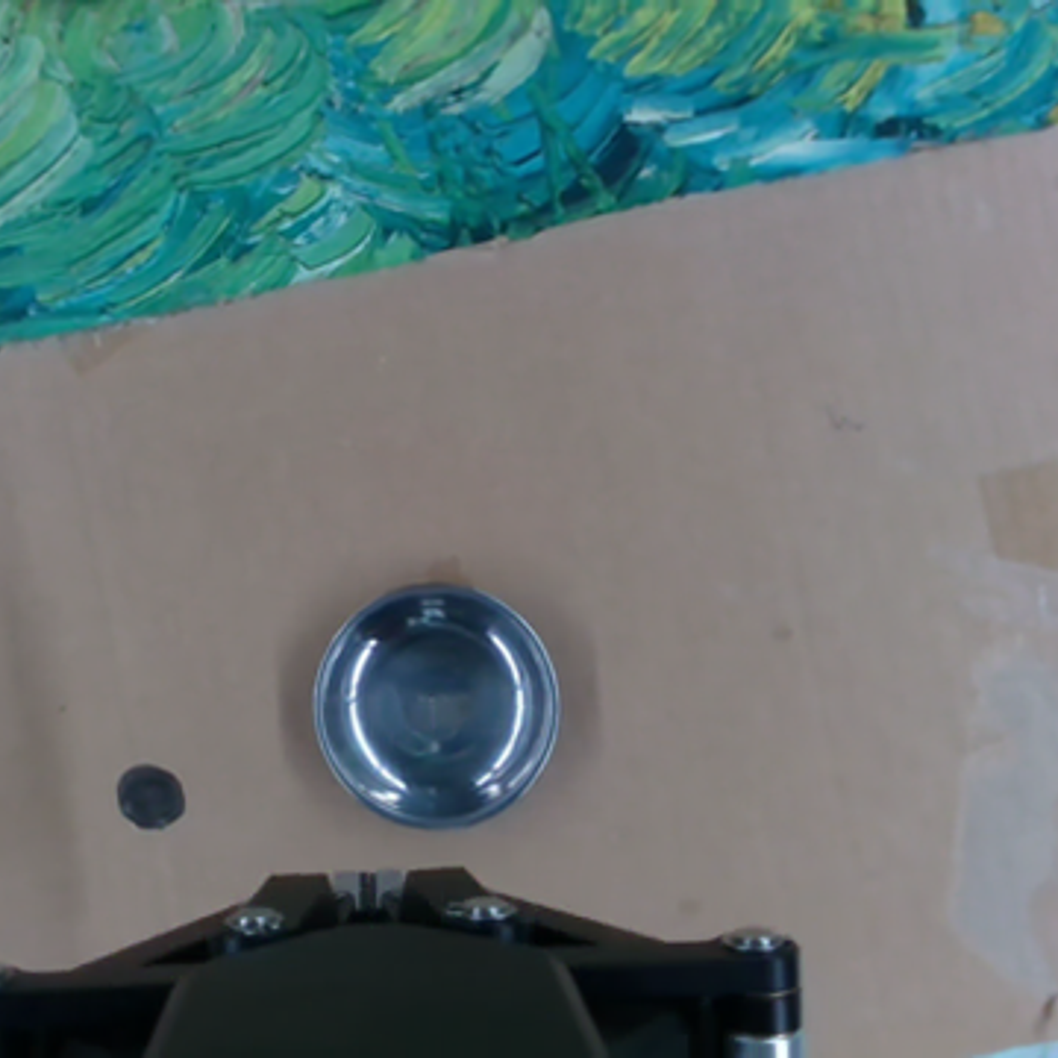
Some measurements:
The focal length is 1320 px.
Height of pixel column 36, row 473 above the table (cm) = 0
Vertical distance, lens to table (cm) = 44
